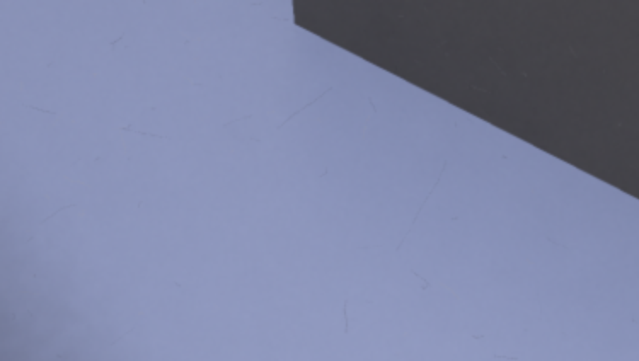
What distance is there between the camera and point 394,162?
0.780 m

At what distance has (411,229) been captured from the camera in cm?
75.6

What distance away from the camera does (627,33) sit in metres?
0.678

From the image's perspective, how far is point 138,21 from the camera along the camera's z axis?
0.846 m

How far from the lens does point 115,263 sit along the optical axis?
75.3cm

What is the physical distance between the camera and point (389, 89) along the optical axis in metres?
0.808

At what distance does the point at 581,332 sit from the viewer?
716 millimetres

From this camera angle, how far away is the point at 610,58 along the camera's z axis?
27.46 inches
